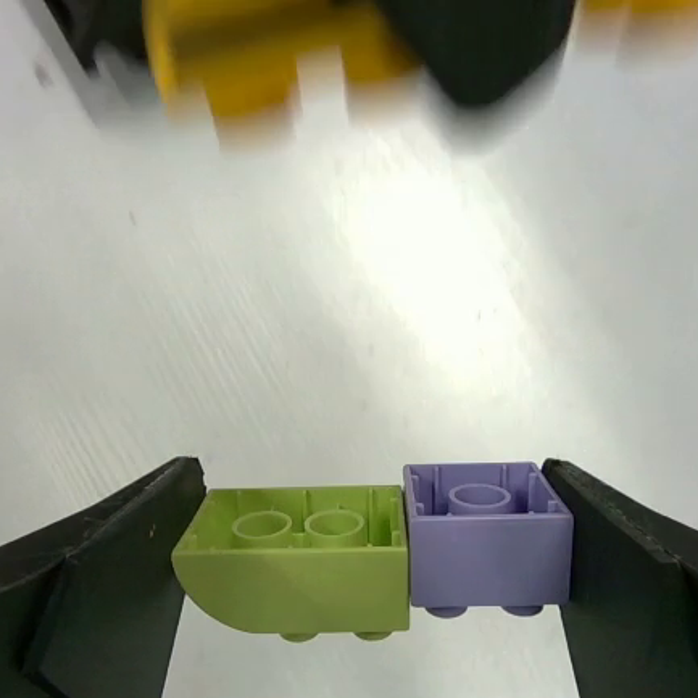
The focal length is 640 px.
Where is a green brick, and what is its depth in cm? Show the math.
Pixel: (297, 565)
Edges: (175, 567), (408, 561)
Apparent span = √((408 − 175)² + (567 − 561)²) = 233 px
True span ≈ 4.6 cm
Distance = focal length × true span ÷ apparent span = 640 × 4.6 ÷ 233 = 12.6 cm
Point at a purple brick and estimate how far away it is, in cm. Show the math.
Pixel: (490, 524)
Edges: (410, 541), (571, 537)
Apparent span = √((571 − 410)² + (541 − 537)²) = 161 px
True span ≈ 3.1 cm
Distance = focal length × true span ÷ apparent span = 640 × 3.1 ÷ 161 = 12.3 cm
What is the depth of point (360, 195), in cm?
30.6
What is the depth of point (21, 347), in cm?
29.1
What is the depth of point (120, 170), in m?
0.307
